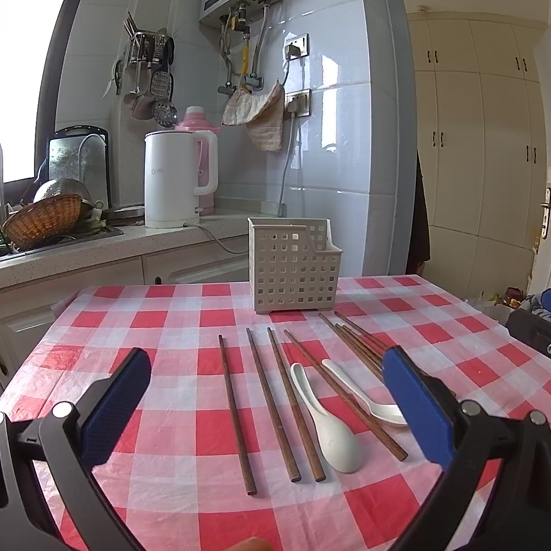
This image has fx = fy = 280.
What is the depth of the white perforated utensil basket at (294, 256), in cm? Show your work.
Physical span ≈ 14.7 cm
Opposite edges: (249, 265), (339, 264)
Span in the image = √((339 − 249)² + (265 − 264)²) = 90 px
Distance = focal length × physical span ÷ span in the image = 280 × 14.7 ÷ 90 = 45.7 cm
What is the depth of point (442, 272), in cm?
207.4
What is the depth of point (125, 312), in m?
0.438
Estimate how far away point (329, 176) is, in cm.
73.0
